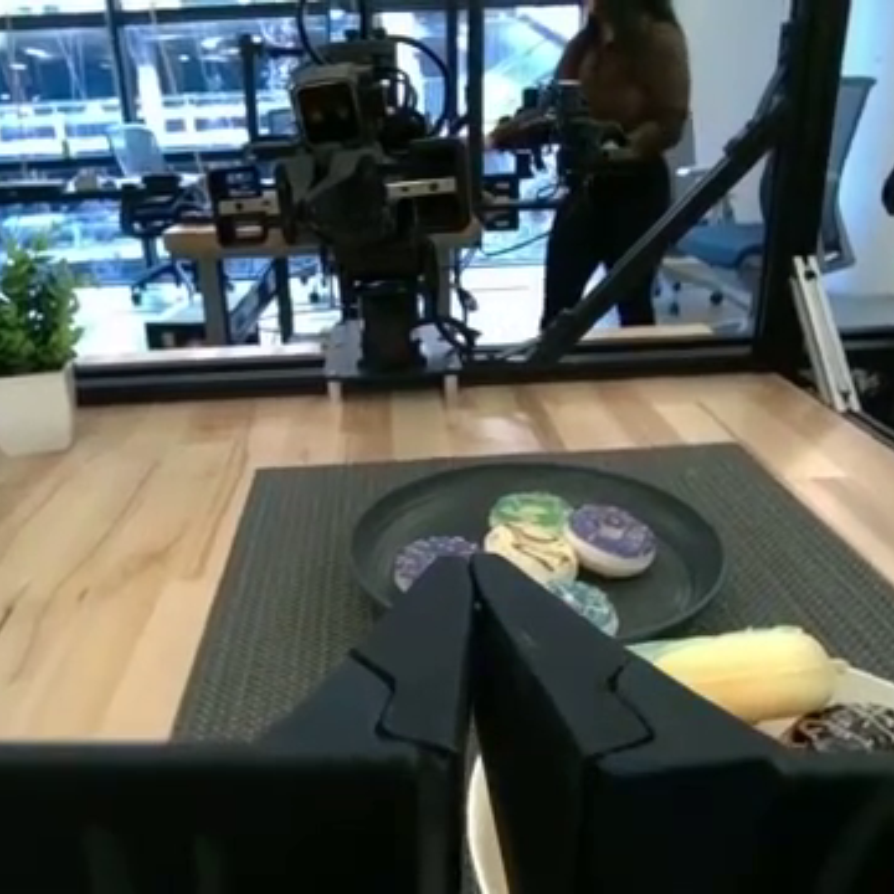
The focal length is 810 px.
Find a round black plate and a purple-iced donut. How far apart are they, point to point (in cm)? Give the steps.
Round black plate: pixel (440, 505), depth ≈ 49.1 cm
Purple-iced donut: pixel (612, 537), depth ≈ 42.9 cm
Gap across the image ≈ 8.9 cm
Depth gap = 49.1 - 42.9 = 6.2 cm
Distance = √(gap across the image² + depth gap²) = √(8.9² + 6.2²) = 10.8 cm
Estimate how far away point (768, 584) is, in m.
0.426
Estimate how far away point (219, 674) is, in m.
0.377
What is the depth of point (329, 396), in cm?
75.2
